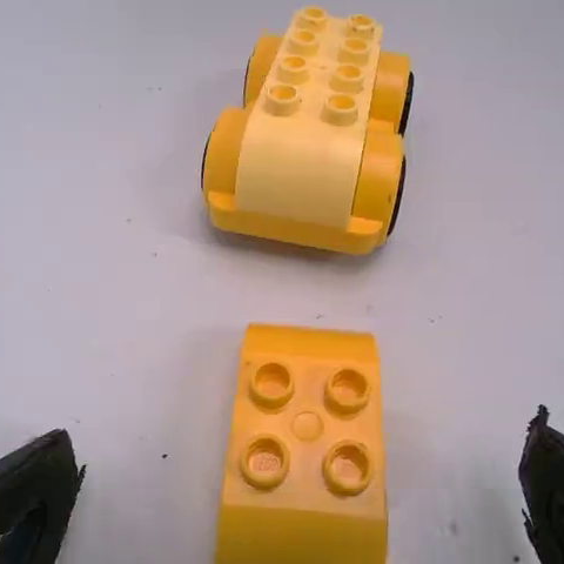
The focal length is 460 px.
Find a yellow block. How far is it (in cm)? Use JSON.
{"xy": [303, 492], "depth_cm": 8.4}
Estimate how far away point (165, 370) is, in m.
0.124
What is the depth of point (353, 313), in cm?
13.8
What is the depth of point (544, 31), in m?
0.252
